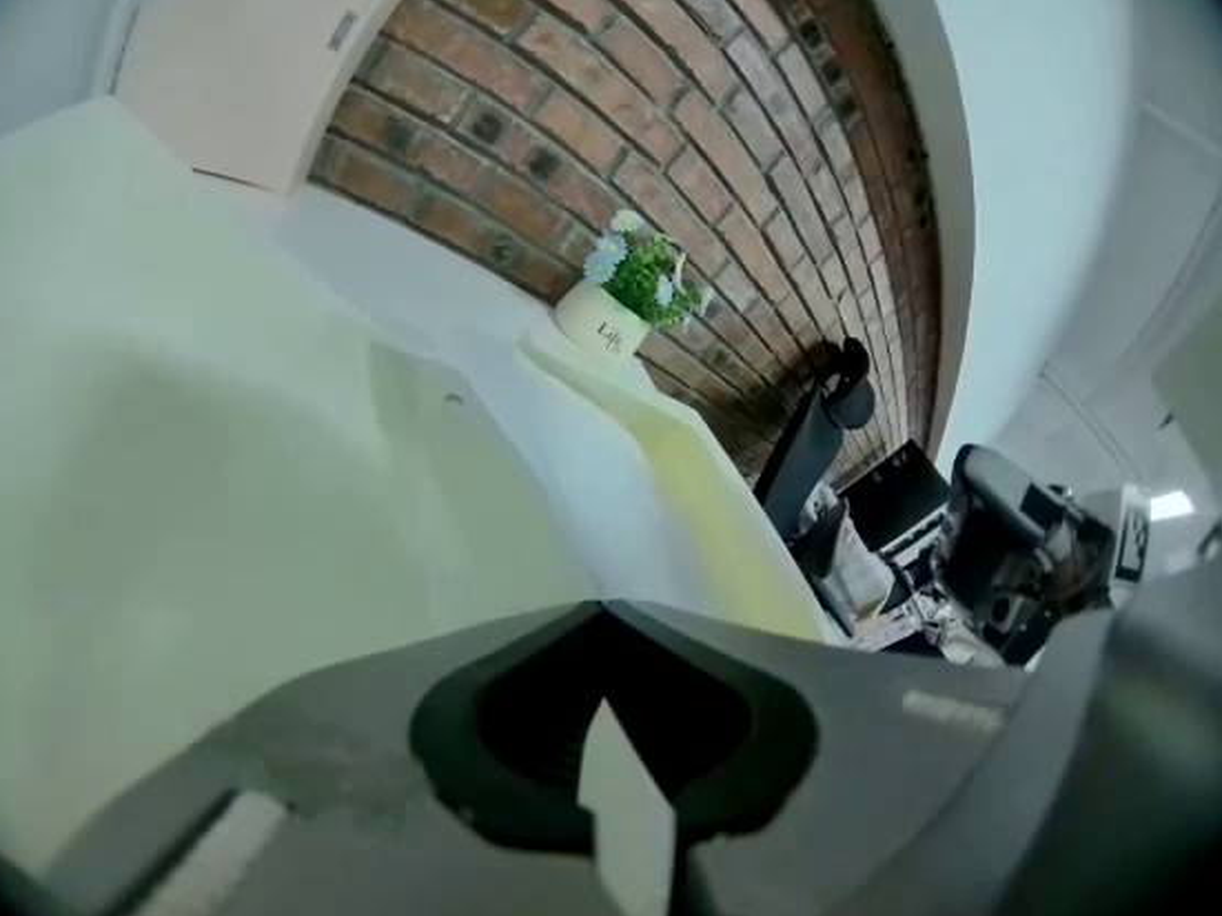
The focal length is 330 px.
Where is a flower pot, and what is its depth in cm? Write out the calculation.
Position in the image: (591, 316)
Edge pixels: (564, 297), (635, 351)
Size in pixels = √((635 − 564)² + (351 − 297)²) = 89 px
Real size ≈ 11.8 cm
Depth = focal length × real size / size in pixels = 330 × 11.8 / 89 = 43.8 cm
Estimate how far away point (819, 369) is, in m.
0.762
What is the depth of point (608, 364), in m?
0.454
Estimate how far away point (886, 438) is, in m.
1.283
